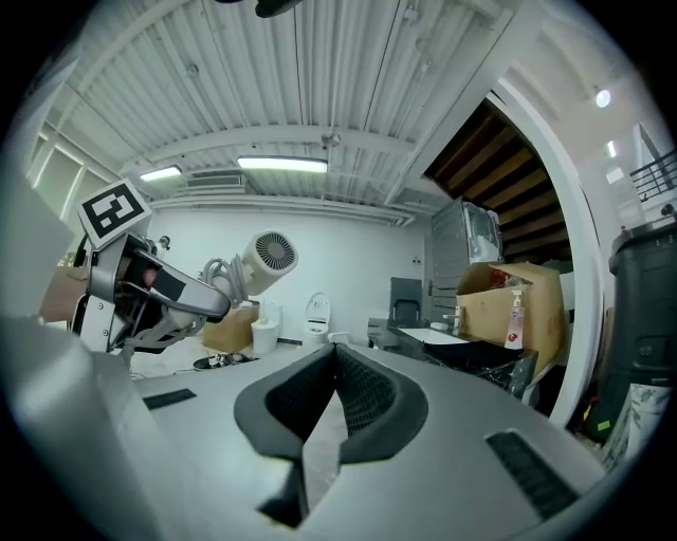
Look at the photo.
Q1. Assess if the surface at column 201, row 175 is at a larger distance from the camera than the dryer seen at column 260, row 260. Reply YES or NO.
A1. YES

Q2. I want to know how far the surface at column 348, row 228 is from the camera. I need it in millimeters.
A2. ~2952 millimeters

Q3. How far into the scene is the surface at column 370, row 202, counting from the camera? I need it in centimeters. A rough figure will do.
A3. ~293 centimeters

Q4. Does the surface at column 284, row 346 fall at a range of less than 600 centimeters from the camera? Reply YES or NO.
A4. YES

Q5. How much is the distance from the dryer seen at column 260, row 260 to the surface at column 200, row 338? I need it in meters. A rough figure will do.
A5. ~2.92 meters

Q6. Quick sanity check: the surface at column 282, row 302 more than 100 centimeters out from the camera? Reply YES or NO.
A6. YES

